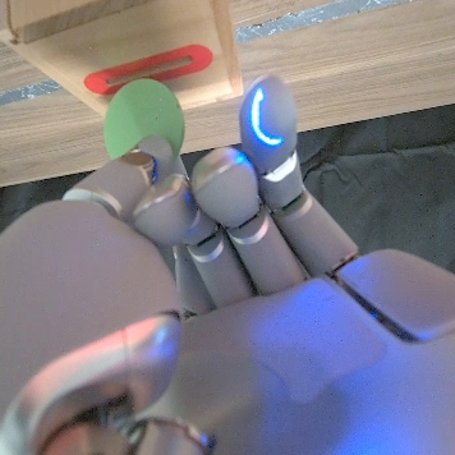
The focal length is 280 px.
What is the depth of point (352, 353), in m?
0.060
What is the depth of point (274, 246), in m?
0.091
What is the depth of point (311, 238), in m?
0.091
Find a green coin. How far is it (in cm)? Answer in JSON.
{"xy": [143, 114], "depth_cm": 12.7}
